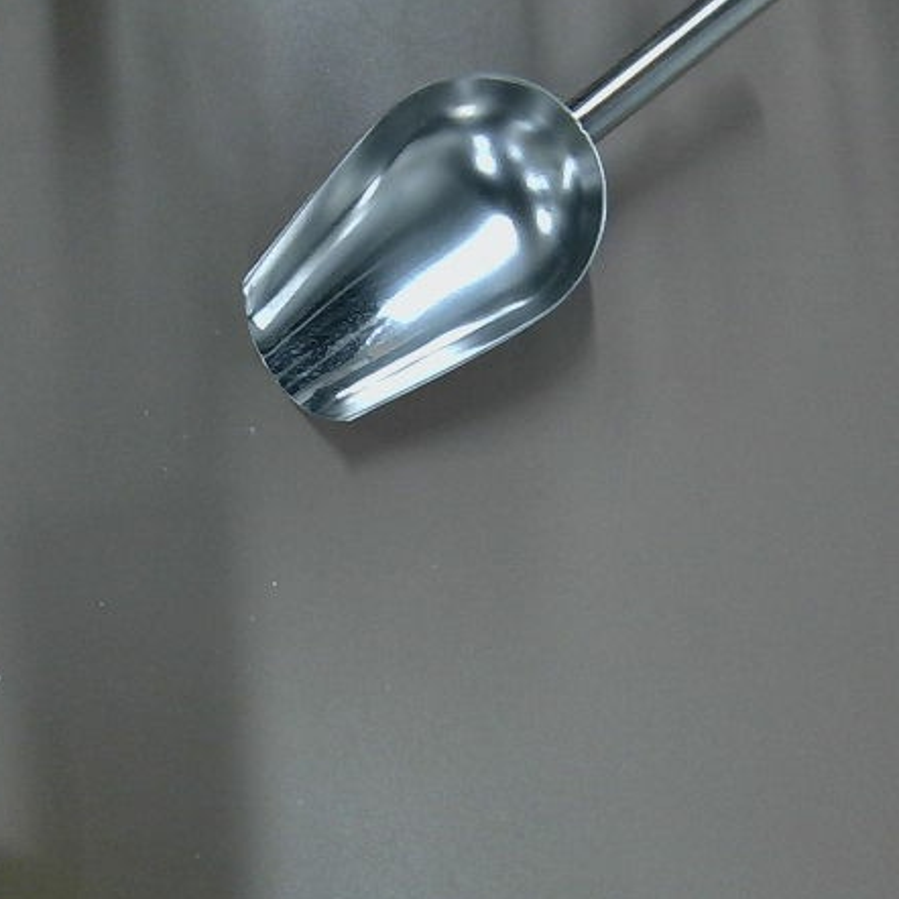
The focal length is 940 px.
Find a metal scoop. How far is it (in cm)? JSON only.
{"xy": [434, 245], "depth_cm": 35.5}
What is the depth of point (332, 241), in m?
0.362
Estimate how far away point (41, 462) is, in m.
0.385
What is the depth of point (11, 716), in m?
0.379
